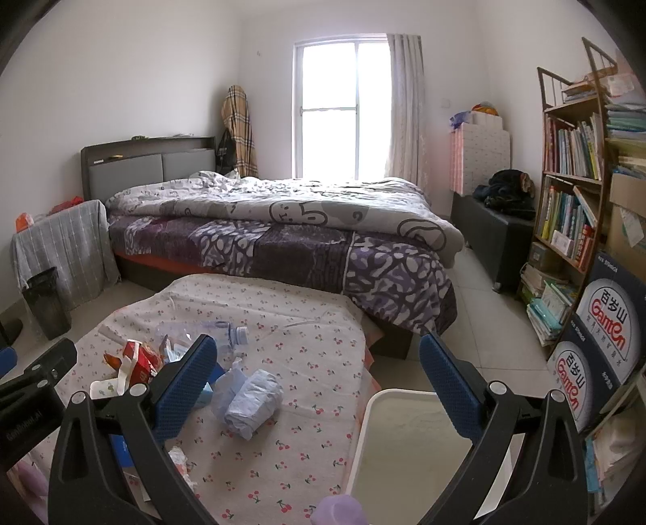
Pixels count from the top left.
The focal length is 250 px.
Which one is more distant from the lens: the spot at (344,77) or the spot at (471,220)?
Answer: The spot at (344,77), by depth.
Let me know the depth of the spot at (494,358).
Answer: It's about 0.677 m away.
What's the camera depth reading for the spot at (428,402)?
Answer: Estimated at 0.317 m.
Which sits in front relative to the camera, the spot at (177,273) or the spot at (377,446)?
Answer: The spot at (377,446), by the look of it.
How much distance separates the camera from the spot at (493,101)?
Answer: Close to 1.532 m.
need distance the spot at (344,77) to the spot at (471,220)
Answer: Close to 2.021 m.
